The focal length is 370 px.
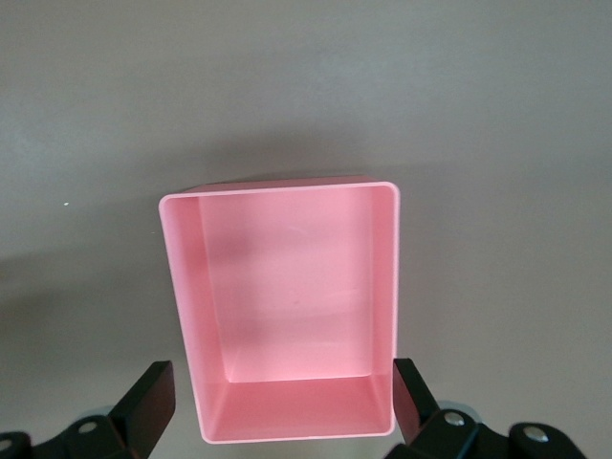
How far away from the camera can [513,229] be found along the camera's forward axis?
480 mm

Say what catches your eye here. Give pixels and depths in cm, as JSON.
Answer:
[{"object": "pink bin", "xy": [288, 288], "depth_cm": 50.6}]

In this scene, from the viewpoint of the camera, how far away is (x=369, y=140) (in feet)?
1.460

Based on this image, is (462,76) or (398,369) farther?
(462,76)

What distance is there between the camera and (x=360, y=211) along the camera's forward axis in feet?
1.544

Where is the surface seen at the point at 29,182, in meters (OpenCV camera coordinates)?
(-0.350, -0.061, 0.459)

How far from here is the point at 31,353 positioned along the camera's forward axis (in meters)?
0.537

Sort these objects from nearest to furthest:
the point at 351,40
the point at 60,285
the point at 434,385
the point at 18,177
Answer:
the point at 351,40 < the point at 18,177 < the point at 60,285 < the point at 434,385

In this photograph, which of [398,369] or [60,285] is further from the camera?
[60,285]

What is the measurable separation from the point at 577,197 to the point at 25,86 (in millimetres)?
683

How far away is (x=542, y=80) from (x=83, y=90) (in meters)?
0.533

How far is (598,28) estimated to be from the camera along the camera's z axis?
0.408 m

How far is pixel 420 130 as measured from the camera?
442mm

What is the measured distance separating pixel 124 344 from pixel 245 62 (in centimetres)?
42.2

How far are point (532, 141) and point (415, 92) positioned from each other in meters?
0.157

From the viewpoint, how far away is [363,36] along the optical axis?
1.346 ft

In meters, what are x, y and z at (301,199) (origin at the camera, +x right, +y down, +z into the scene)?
(-0.008, -0.040, 0.466)

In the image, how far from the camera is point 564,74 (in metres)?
0.422
